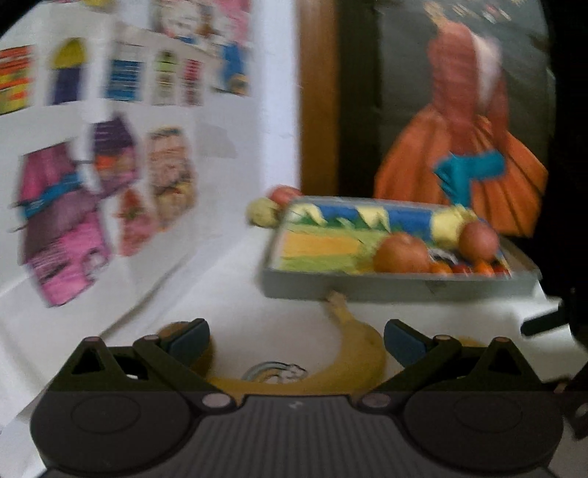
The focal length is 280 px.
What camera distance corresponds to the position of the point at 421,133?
0.64 metres

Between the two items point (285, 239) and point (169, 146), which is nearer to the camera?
point (169, 146)

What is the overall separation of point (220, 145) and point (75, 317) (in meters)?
0.30

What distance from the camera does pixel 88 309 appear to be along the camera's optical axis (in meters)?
0.16

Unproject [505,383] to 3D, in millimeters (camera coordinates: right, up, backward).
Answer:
(56, -34, -51)

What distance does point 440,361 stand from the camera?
77 mm

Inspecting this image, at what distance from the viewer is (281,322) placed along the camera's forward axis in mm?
257

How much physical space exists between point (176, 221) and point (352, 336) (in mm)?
213

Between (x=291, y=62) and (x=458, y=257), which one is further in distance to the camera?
(x=291, y=62)

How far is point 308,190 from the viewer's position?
0.56 metres

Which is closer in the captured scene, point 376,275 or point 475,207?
point 376,275

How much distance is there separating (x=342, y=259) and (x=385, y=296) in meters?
0.10

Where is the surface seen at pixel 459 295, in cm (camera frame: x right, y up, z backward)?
(18.2, -4.4, -26.4)

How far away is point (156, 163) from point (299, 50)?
39.6 cm

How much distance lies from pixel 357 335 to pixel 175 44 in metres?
0.34

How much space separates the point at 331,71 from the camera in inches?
17.32

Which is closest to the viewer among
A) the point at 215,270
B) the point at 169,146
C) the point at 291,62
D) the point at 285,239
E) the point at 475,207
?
the point at 169,146

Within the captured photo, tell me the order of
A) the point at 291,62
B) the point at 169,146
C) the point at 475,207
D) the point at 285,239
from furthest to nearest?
1. the point at 475,207
2. the point at 291,62
3. the point at 285,239
4. the point at 169,146

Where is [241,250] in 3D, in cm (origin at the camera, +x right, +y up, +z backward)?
(-8.1, 0.7, -39.6)

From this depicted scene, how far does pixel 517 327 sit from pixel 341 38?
75.1 centimetres

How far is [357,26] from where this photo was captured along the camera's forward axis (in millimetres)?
528

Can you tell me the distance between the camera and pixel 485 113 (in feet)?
1.83

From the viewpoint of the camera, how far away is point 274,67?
456mm
